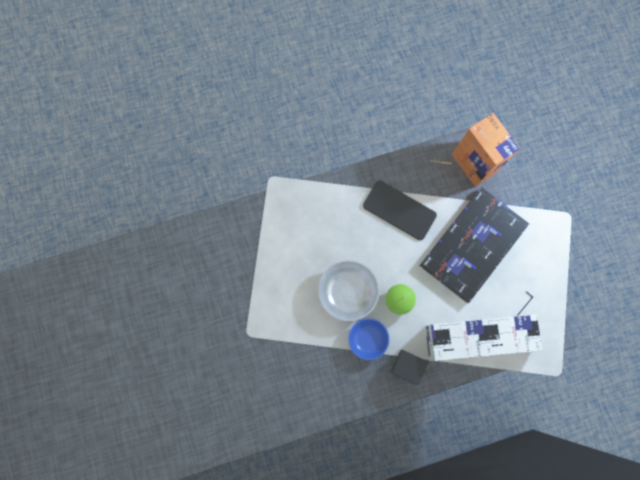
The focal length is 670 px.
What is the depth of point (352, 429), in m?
1.98
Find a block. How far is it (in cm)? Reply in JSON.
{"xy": [409, 367], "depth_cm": 136.7}
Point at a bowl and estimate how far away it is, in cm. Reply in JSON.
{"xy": [348, 290], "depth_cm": 143.4}
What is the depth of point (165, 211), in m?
2.09
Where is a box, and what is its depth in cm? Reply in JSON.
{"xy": [484, 149], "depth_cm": 132.0}
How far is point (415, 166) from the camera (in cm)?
149.1
